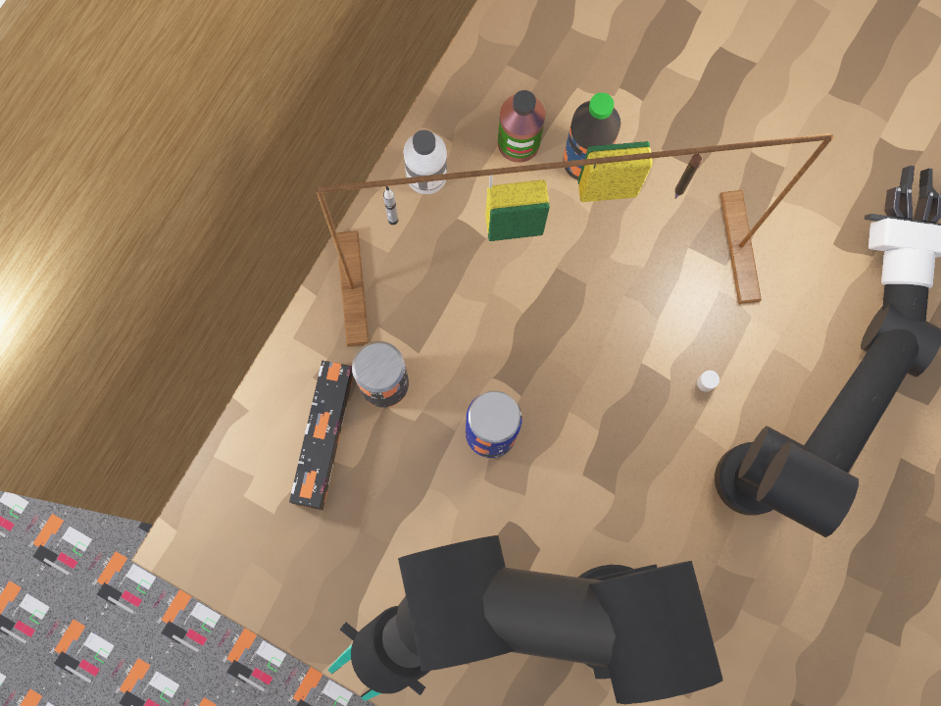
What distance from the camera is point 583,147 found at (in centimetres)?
146.4

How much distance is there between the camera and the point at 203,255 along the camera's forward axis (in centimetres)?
174.4

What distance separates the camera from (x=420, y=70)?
235.7 centimetres

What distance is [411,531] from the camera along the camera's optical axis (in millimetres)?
1471

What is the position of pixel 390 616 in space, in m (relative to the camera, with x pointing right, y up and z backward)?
(-0.087, -0.288, -1.224)

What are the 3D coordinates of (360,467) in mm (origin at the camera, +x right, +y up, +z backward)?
(-146, -152, -1488)

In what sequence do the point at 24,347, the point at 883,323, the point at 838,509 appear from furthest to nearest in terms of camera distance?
the point at 883,323 → the point at 24,347 → the point at 838,509

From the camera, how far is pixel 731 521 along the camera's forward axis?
4.850ft

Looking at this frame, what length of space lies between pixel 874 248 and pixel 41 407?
1.124 m

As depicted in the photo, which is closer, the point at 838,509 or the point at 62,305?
the point at 838,509

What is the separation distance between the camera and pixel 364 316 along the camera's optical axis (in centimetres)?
151.8

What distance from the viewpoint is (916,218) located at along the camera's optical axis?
149.0cm

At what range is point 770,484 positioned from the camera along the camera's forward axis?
1.155 meters

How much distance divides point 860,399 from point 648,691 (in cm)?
46.9

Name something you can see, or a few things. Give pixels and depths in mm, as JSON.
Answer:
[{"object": "can", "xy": [380, 374], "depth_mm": 1390}, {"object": "sponge", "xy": [615, 173], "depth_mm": 1202}]

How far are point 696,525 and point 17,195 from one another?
91.7cm

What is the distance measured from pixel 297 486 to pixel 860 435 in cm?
69.1

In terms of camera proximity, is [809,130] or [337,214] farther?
[337,214]
